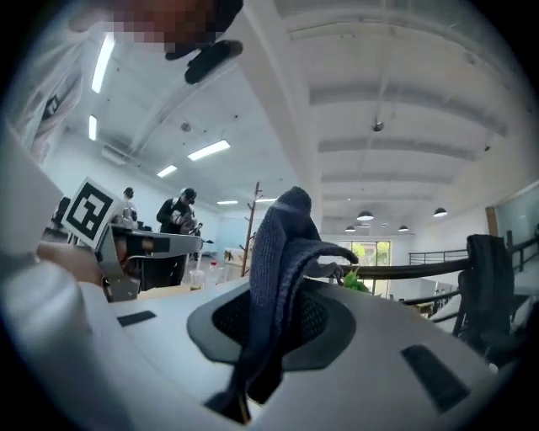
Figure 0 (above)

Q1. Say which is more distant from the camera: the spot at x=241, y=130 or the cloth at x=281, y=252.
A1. The spot at x=241, y=130.

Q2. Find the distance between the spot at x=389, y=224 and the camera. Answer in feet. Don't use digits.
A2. Seventeen feet.

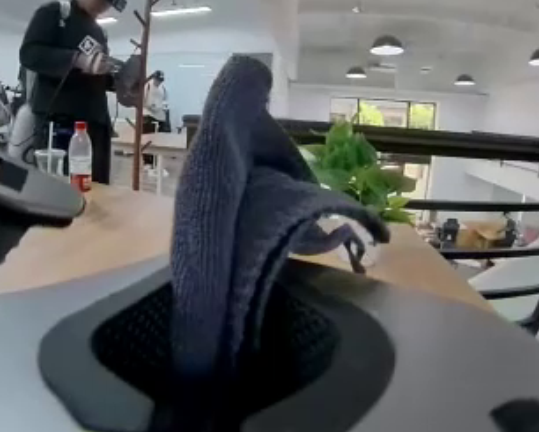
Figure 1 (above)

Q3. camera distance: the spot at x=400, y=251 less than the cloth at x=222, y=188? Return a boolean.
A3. False

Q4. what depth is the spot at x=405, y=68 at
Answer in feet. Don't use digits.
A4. Eighteen feet.

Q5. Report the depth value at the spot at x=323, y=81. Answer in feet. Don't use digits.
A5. Twenty feet.

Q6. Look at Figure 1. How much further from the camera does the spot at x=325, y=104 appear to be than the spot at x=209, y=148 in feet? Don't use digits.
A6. Twenty feet.

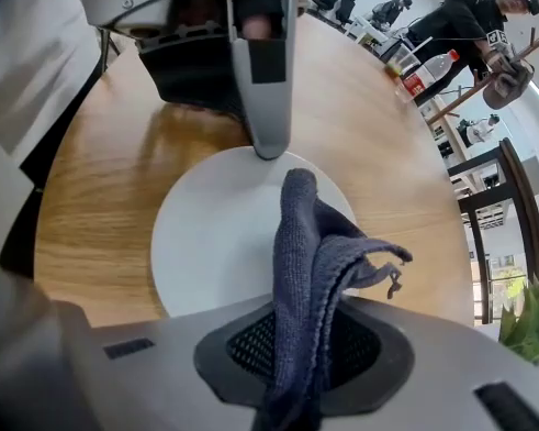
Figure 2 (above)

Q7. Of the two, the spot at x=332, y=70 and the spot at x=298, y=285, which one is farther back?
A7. The spot at x=332, y=70.

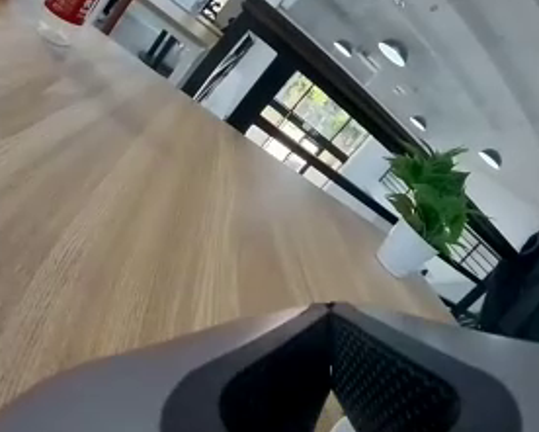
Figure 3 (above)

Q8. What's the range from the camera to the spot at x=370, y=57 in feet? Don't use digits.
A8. Nineteen feet.

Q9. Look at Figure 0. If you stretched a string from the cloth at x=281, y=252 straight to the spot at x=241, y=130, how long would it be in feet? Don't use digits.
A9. Eleven feet.

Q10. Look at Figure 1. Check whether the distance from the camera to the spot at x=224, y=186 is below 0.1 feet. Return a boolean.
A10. False

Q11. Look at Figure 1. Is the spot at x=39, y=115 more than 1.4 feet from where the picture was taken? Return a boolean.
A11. True

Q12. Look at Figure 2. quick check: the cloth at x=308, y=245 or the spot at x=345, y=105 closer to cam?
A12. The cloth at x=308, y=245.

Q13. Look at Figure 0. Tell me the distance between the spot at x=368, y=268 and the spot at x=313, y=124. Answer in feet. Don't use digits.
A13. Nine feet.

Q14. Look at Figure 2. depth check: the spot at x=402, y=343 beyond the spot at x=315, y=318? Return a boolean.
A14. False

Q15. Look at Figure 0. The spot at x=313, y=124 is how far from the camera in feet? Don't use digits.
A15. Seven feet.

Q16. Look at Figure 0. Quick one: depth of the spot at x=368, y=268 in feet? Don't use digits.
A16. Two feet.

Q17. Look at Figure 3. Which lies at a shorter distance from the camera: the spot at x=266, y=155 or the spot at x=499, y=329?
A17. The spot at x=266, y=155.

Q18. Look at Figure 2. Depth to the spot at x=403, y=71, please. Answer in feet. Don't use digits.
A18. One foot.

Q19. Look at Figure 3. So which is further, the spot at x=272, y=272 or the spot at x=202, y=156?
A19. The spot at x=202, y=156.

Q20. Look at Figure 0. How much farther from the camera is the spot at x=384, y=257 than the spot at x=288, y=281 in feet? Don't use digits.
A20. Fourteen feet.

